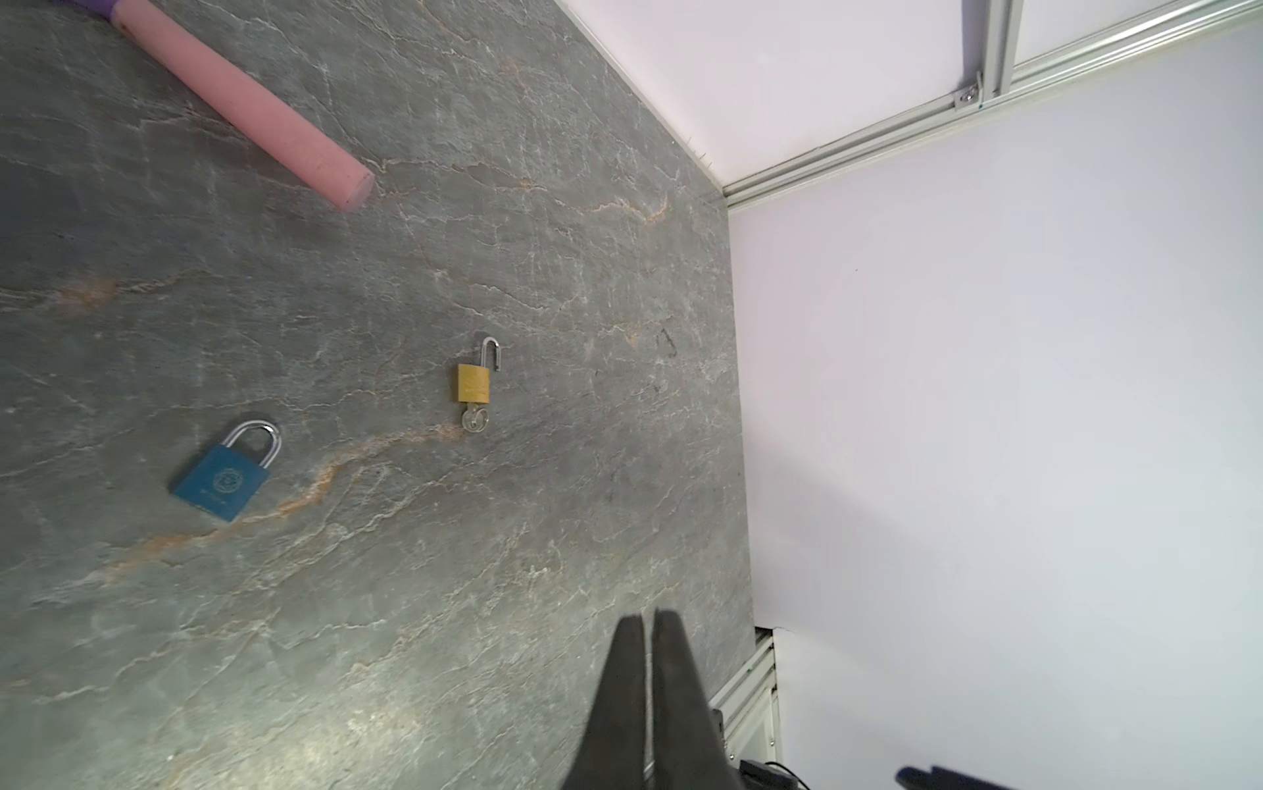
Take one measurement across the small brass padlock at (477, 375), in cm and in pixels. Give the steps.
True span ~ 6.4 cm
Edges: (465, 428), (486, 337)
Apparent span = sqrt((486 - 465)**2 + (428 - 337)**2) = 93 px
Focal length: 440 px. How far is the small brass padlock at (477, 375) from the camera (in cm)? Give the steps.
Distance from the camera = focal length * true span / apparent span = 440 * 6.4 / 93 = 30.3 cm
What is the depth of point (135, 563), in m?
0.180
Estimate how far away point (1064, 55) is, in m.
0.572
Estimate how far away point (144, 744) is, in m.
0.177
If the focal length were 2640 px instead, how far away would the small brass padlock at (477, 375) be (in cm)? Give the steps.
Distance from the camera = focal length * true span / apparent span = 2640 * 6.4 / 93 = 181.7 cm
